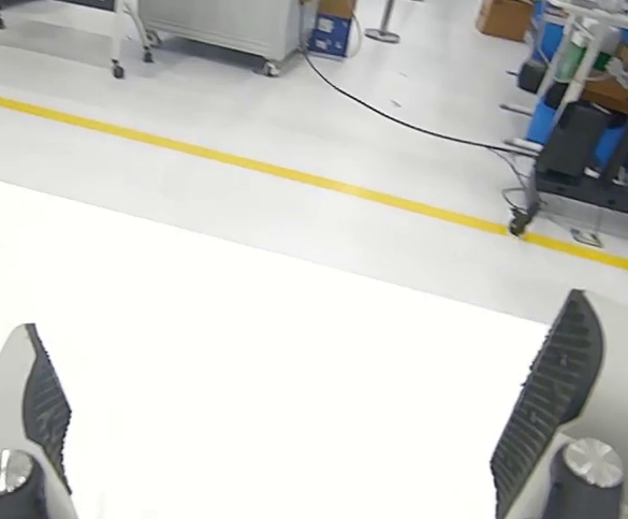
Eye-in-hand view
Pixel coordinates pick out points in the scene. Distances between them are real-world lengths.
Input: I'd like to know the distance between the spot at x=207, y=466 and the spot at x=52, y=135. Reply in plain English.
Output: I get 2.28 meters.
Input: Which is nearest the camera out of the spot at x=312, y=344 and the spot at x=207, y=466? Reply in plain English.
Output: That would be the spot at x=207, y=466.
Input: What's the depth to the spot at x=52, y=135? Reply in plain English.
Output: Estimated at 2.20 meters.
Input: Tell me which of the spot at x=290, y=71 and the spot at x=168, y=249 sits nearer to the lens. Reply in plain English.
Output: The spot at x=168, y=249, by the look of it.
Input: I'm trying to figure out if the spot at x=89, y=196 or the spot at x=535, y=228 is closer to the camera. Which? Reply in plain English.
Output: The spot at x=89, y=196 sits closer.
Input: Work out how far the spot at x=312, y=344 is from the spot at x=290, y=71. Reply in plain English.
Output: It comes to 3.31 meters.
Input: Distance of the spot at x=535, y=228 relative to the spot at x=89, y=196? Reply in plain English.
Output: 1.84 meters
